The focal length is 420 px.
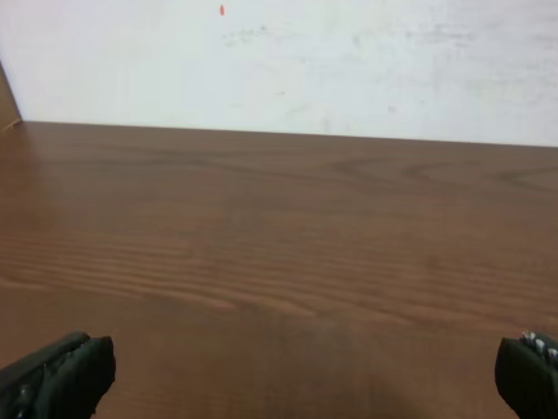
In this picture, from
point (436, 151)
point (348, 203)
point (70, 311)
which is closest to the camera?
point (70, 311)

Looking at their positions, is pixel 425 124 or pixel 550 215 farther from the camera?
pixel 425 124

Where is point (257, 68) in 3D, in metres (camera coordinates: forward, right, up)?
(0.588, -0.030, 0.196)

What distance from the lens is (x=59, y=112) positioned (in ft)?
2.241

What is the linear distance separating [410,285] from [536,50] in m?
0.384

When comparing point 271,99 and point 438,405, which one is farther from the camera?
point 271,99

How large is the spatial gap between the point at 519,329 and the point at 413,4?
406mm

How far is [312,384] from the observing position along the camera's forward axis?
266 mm

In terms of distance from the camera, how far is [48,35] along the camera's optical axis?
2.035 ft

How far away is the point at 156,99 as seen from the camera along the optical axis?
0.642m

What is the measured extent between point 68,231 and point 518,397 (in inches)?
16.68

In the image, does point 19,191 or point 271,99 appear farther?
point 271,99

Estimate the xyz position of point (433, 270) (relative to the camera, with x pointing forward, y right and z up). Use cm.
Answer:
(34.9, 13.2, -5.2)

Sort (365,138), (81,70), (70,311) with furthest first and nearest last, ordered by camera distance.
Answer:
1. (81,70)
2. (365,138)
3. (70,311)

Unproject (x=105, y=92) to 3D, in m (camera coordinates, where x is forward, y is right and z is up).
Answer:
(0.651, -0.262, 0.178)

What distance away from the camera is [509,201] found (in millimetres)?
431

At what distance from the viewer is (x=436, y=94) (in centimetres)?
55.9

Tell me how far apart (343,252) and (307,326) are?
92 millimetres

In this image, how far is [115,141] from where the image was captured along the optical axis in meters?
0.606

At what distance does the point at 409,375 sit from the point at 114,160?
44.6 cm

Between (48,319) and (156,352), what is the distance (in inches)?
3.80

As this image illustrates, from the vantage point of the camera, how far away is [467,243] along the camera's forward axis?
0.376 meters

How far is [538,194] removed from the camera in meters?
0.441
